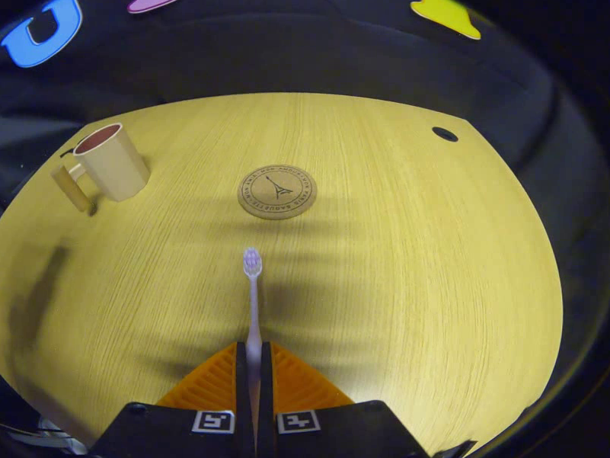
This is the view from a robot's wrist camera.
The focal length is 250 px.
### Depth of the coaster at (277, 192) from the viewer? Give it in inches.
10.8 in

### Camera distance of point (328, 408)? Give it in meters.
0.063 m

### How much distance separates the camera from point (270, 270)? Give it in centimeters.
21.4 cm

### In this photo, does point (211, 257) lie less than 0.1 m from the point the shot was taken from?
No

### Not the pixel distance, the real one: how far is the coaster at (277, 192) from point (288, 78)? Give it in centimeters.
35.8 cm

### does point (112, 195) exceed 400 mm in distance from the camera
No

